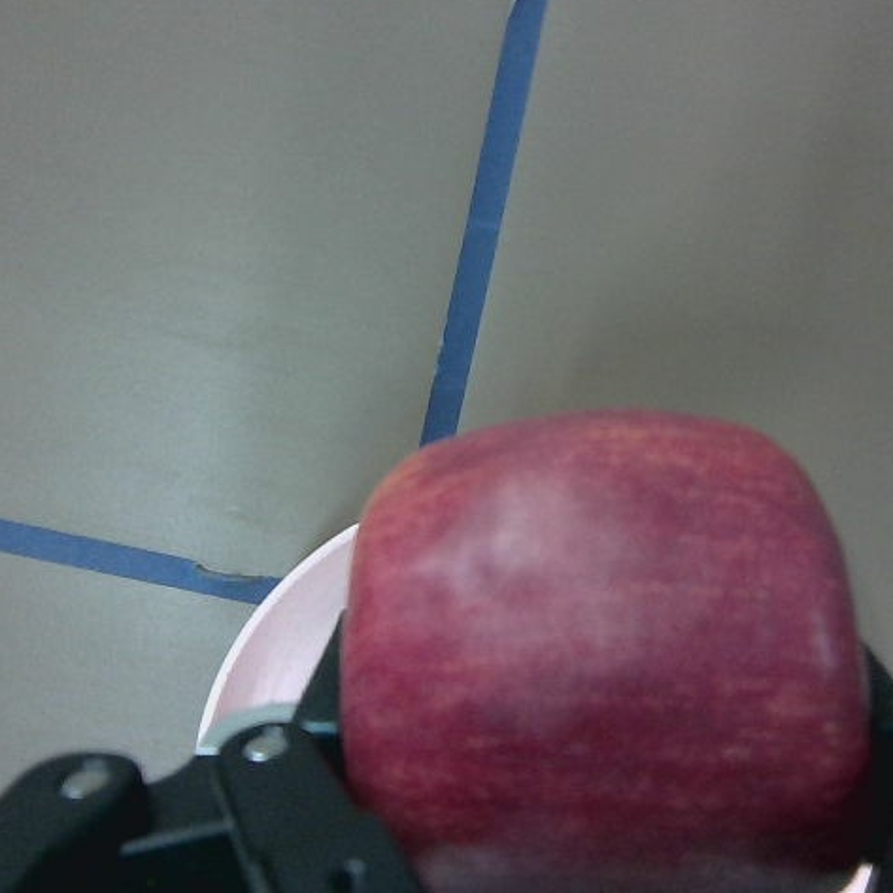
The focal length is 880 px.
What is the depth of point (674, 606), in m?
0.108
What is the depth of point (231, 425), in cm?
26.2
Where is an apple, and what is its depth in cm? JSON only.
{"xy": [605, 665], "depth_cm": 10.5}
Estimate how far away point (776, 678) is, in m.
0.108
